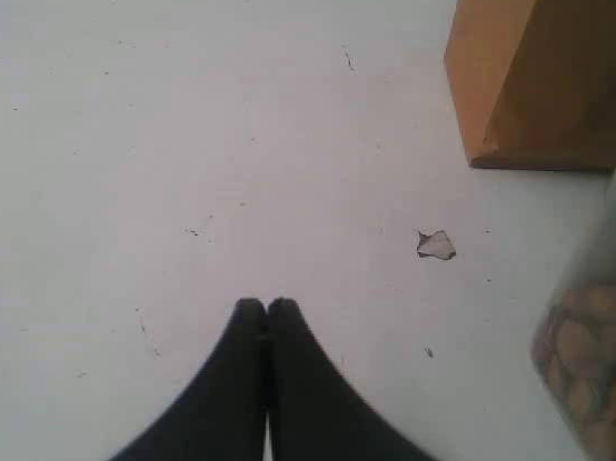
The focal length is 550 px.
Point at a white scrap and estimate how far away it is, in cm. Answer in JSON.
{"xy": [436, 244], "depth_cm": 30.6}
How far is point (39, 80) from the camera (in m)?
0.47
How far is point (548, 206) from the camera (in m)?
0.33
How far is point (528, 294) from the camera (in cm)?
27.8
